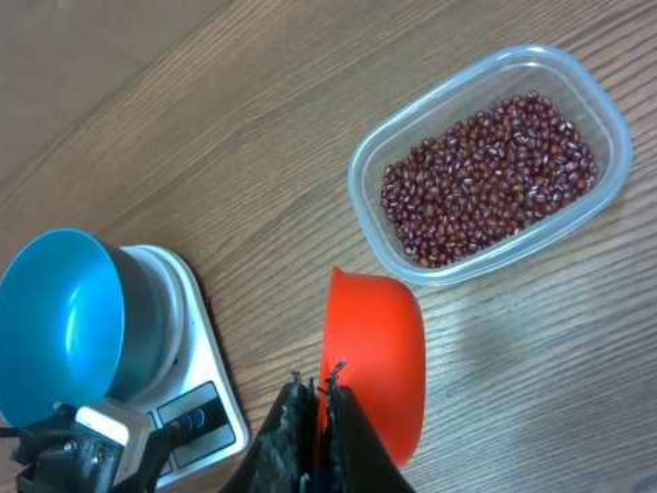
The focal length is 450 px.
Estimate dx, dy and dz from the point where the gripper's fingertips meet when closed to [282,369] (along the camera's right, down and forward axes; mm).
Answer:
(-39, 70, 283)

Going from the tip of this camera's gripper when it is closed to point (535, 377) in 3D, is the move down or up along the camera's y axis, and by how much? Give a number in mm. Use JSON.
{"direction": "down", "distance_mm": 54}

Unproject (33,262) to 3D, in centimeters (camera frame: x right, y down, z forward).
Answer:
(-26.3, 1.4, 39.3)

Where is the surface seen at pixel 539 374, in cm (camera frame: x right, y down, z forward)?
(14.2, 8.6, 29.8)

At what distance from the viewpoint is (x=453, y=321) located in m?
0.33

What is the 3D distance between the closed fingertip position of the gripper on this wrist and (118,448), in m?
0.23

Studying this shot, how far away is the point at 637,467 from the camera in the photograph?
26.9 centimetres

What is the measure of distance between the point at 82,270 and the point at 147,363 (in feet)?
0.41

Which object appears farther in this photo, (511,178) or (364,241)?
(364,241)

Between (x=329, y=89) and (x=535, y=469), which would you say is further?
(x=329, y=89)

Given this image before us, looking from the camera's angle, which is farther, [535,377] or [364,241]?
[364,241]

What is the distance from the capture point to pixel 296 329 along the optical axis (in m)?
0.38

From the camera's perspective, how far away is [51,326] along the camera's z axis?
1.386 ft

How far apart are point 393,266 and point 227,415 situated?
0.661 ft

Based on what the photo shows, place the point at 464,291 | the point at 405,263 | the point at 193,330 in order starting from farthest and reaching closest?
the point at 193,330, the point at 464,291, the point at 405,263

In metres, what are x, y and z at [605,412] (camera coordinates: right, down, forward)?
(0.176, 0.105, 0.280)

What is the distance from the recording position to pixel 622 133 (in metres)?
0.24

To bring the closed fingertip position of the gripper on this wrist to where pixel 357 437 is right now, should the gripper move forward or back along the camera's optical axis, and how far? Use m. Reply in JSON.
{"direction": "back", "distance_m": 0.026}

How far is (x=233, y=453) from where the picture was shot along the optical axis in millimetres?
370

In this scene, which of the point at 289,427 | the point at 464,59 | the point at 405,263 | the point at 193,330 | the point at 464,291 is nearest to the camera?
the point at 289,427

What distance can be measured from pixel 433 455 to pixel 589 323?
0.14 m

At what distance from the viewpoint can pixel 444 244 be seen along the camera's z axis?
295 millimetres

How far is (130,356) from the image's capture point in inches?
13.02

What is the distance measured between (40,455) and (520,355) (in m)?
0.31

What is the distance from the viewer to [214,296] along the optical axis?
16.58 inches

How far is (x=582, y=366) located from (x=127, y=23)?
1.718 feet

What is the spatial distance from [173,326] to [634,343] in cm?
34.5
